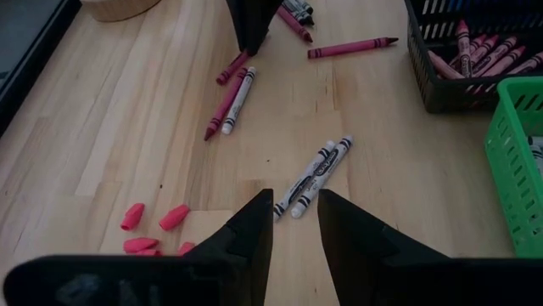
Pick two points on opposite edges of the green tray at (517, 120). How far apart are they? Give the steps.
Physical size ≈ 10.6 cm
Edges: (514, 78), (514, 246)
Size in the image = 246 - 78 = 168 px
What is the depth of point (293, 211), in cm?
20.9
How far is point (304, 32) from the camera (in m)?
0.305
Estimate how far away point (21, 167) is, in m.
0.289
